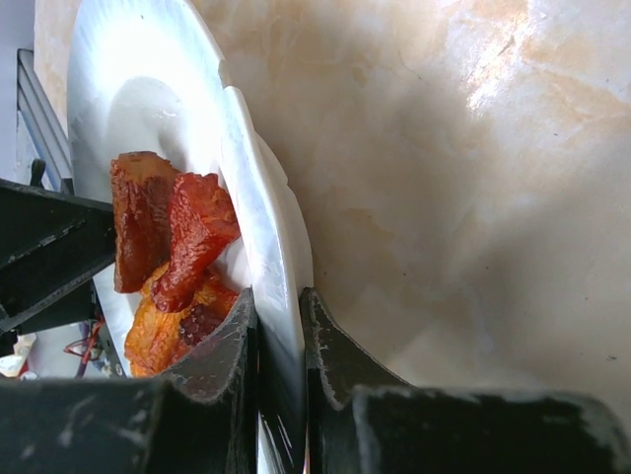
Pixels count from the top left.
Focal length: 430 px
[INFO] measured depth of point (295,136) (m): 0.163
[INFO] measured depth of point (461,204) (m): 0.119
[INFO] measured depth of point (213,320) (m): 0.171
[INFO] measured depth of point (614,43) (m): 0.091
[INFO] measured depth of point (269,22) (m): 0.165
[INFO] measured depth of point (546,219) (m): 0.104
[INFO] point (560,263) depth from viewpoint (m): 0.103
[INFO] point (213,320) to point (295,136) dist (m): 0.080
